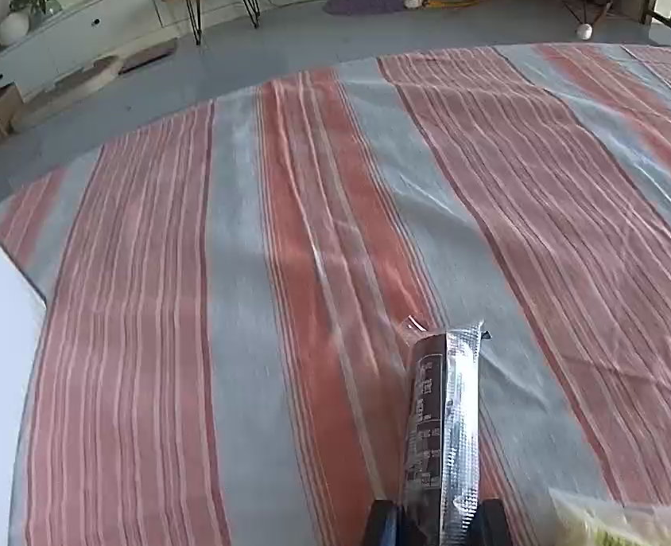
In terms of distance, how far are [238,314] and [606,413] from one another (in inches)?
4.97

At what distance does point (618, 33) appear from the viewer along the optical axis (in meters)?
1.575

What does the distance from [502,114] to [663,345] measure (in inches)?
5.98

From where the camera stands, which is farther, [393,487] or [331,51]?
[331,51]

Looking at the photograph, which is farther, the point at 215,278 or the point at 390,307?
the point at 215,278

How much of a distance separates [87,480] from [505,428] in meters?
0.137

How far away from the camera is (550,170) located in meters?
0.202

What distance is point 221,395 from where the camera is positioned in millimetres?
151

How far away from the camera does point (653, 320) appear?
14.0cm

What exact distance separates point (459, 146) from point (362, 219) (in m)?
0.066

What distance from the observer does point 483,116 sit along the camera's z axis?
9.37 inches

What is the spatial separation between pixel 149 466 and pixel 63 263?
0.437ft

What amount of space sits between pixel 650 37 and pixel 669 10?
0.223m

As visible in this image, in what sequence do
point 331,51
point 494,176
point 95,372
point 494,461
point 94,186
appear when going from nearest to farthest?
point 494,461, point 95,372, point 494,176, point 94,186, point 331,51

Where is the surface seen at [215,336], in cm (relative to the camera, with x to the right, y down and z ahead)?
(-4.2, 2.0, 16.8)

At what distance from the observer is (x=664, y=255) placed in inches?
6.28

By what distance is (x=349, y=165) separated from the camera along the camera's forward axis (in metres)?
0.222

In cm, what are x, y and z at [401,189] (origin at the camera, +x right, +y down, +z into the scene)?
(2.7, -3.6, 20.4)

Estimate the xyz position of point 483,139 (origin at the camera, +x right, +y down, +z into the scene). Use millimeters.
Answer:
(67, -67, 223)

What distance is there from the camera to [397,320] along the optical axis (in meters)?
0.158

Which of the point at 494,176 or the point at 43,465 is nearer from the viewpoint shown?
the point at 43,465

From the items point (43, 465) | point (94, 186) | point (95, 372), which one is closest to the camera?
point (43, 465)

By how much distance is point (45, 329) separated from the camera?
19.4cm
